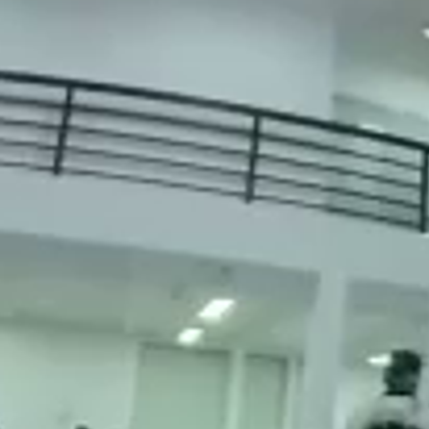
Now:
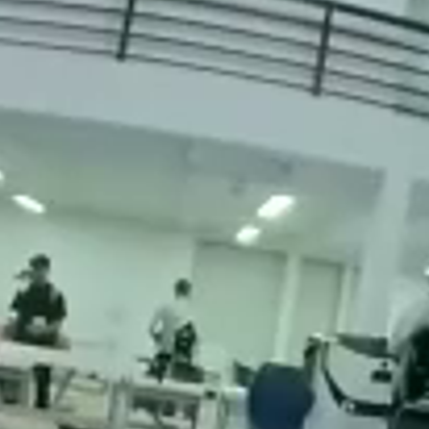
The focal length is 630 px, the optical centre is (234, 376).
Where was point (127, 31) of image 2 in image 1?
[62, 145]
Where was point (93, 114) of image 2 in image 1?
[30, 228]
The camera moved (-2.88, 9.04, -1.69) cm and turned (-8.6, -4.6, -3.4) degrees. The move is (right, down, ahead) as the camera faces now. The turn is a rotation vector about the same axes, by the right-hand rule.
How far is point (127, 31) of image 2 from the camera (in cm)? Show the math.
In image 1: (62, 145)
Lens distortion: too large to triangulate
Depth ≈ 432.0 cm
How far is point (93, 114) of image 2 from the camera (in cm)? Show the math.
In image 1: (30, 228)
Lens distortion: too large to triangulate
Depth ≈ 431.4 cm
